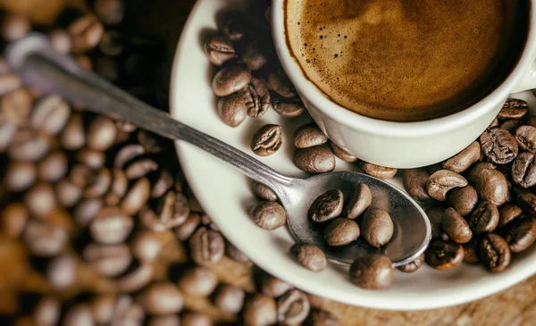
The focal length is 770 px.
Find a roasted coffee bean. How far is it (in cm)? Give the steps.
Position in the image: (108, 258)
Edges: (82, 254), (131, 262)
Size in the image = √((131 − 82)² + (262 − 254)²) = 50 px
True size ≈ 1.3 cm
Depth = focal length × true size / size in the image = 770 × 1.3 / 50 = 20.0 cm
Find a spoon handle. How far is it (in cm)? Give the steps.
Position in the image: (121, 104)
Edges: (6, 50), (290, 181)
Size in the image = √((290 − 6)² + (181 − 50)²) = 313 px
True size ≈ 7.2 cm
Depth = focal length × true size / size in the image = 770 × 7.2 / 313 = 17.7 cm
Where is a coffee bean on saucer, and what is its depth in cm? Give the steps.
Position in the image: (372, 271)
Edges: (349, 272), (394, 271)
Size in the image = √((394 − 349)² + (272 − 271)²) = 45 px
True size ≈ 1.1 cm
Depth = focal length × true size / size in the image = 770 × 1.1 / 45 = 18.8 cm
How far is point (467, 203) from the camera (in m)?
0.21
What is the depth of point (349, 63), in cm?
20.1
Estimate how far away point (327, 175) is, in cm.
21.6
